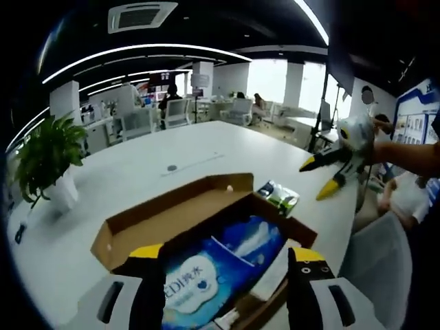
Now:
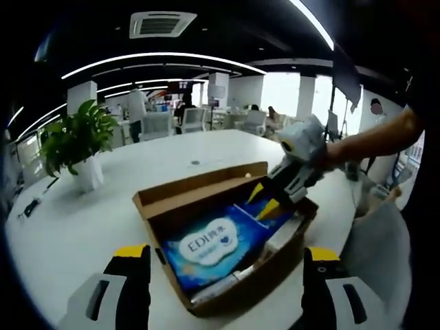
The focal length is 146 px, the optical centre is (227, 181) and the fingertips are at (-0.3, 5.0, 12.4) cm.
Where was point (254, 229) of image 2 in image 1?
[236, 268]
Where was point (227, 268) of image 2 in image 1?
[207, 315]
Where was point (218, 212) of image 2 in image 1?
[193, 247]
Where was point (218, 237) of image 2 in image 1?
[195, 281]
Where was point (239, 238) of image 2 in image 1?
[219, 281]
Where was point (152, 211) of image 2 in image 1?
[120, 248]
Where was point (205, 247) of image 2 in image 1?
[180, 294]
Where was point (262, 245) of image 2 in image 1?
[246, 289]
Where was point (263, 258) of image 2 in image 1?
[248, 305]
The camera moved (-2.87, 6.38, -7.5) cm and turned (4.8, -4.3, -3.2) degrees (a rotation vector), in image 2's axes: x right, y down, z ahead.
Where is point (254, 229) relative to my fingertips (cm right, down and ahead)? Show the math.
In image 1: (236, 268)
Lens distortion: too large to triangulate
Estimated depth: about 26.2 cm
Right of the camera: about 5.0 cm
Down from the camera: about 9.0 cm
Offset = (right, down, depth) - fingertips = (5.0, 9.0, 26.2) - (-0.3, 5.0, 12.4) = (5.3, 4.0, 13.8) cm
Would closing now pinch that exact spot? no
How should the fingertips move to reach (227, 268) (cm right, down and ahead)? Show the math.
In image 1: (207, 315)
Lens distortion: too large to triangulate
Estimated depth: about 20.1 cm
Right of the camera: about -0.1 cm
Down from the camera: about 13.7 cm
Offset = (right, down, depth) - fingertips = (-0.1, 13.7, 20.1) - (-0.3, 5.0, 12.4) = (0.2, 8.7, 7.7) cm
Would closing now pinch that exact spot? no
